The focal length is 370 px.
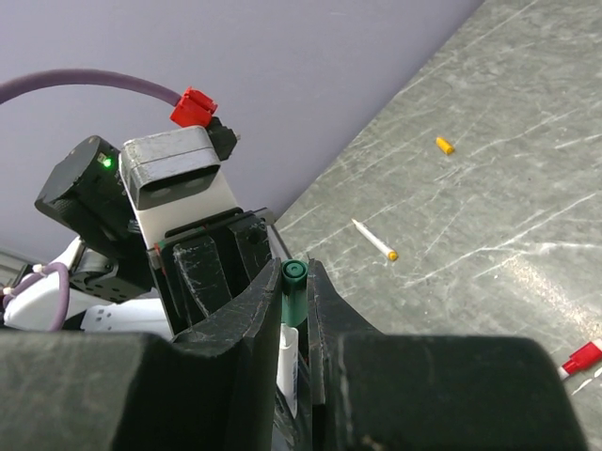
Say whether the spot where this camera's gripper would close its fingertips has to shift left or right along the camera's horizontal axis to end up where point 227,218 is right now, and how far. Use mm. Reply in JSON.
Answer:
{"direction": "left", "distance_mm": 44}

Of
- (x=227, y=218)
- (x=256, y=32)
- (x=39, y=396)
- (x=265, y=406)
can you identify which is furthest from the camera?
(x=256, y=32)

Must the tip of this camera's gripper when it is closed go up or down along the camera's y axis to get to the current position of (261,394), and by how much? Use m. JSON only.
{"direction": "down", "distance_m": 0.022}

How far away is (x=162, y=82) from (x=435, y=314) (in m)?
0.508

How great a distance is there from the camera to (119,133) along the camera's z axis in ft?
1.874

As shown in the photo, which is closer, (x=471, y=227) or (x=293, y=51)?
(x=471, y=227)

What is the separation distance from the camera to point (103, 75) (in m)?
0.173

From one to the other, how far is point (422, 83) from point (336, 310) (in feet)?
2.121

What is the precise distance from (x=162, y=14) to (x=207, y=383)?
593 millimetres

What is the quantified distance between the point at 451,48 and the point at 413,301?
0.458 meters

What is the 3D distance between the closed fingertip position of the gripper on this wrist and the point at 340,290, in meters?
0.409

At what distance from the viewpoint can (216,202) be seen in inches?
8.73

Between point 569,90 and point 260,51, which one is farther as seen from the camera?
point 260,51

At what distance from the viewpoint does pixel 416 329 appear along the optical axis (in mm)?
443

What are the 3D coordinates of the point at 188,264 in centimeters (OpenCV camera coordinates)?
(-6.3, 2.2, 19.5)

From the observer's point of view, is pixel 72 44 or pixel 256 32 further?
pixel 256 32

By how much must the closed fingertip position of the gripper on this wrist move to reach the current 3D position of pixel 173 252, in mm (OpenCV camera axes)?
(-67, -3, 49)

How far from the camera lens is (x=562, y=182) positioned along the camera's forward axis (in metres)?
0.413

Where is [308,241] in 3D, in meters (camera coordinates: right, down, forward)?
(0.002, 0.032, 0.642)

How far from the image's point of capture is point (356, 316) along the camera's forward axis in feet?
0.291

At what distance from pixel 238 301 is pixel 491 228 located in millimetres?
418

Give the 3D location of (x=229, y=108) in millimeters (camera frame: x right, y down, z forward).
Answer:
(-132, -193, 615)

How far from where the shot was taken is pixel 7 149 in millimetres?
527

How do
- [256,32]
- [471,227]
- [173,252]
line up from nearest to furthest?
1. [173,252]
2. [471,227]
3. [256,32]

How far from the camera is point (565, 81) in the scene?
0.469 metres

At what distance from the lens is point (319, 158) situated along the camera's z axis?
0.727 metres

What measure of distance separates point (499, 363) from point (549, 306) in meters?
0.408
